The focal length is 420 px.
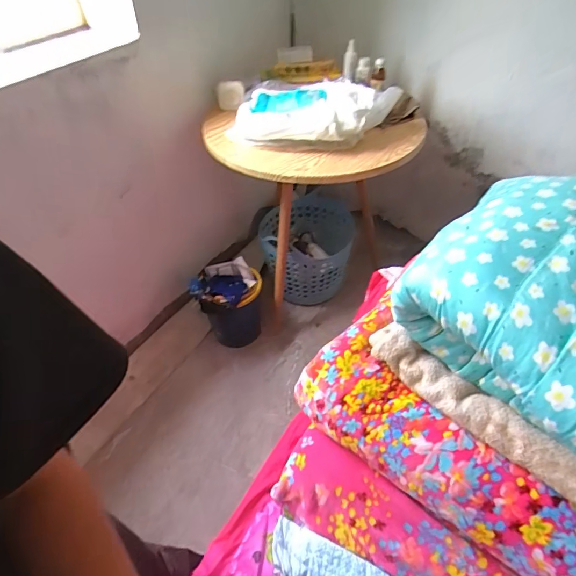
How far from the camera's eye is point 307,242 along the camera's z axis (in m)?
1.745

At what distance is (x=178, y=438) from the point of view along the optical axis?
1375 mm

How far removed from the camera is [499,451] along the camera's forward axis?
2.029 ft

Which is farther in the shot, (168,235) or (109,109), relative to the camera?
(168,235)

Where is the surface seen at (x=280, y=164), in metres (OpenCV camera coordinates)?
(-0.020, -0.322, 1.097)

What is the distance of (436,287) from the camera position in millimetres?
562

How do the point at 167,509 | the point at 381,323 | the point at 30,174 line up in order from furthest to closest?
the point at 167,509 > the point at 30,174 > the point at 381,323

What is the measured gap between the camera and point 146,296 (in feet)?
5.072

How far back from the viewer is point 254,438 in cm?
138.6

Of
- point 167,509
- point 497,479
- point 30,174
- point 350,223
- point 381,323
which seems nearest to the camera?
point 497,479

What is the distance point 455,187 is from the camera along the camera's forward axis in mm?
1676

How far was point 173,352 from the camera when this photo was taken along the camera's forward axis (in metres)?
1.549

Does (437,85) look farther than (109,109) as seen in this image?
Yes

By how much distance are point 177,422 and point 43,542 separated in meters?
1.115

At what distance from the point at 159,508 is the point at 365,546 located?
75.1 centimetres

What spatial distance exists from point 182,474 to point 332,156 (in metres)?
1.034

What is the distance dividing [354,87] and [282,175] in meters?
0.334

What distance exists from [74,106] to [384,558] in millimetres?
1140

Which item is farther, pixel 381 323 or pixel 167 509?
pixel 167 509

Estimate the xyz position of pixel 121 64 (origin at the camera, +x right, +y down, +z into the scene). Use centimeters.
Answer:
(-40.3, -53.9, 101.9)

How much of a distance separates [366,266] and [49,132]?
1.366 meters

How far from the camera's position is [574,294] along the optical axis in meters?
0.509

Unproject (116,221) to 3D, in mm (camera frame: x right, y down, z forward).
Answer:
(-523, -204, 1286)
